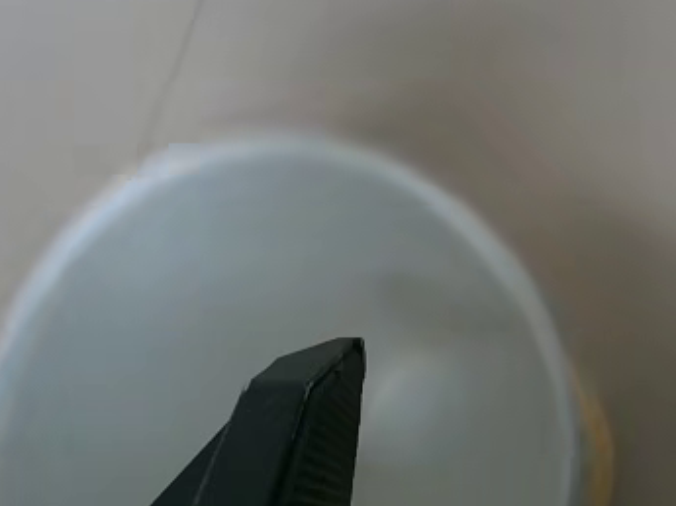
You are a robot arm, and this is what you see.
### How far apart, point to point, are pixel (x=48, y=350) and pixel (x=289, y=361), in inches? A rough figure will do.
Around 2 in.

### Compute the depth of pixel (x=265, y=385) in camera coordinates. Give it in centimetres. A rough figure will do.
Around 8 cm.

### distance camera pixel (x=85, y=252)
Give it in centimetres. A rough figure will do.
Around 12 cm.

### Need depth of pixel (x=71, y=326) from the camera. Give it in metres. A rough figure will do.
Around 0.12 m.

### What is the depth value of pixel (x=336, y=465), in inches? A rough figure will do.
Around 3 in.

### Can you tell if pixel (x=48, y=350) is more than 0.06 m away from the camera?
Yes.

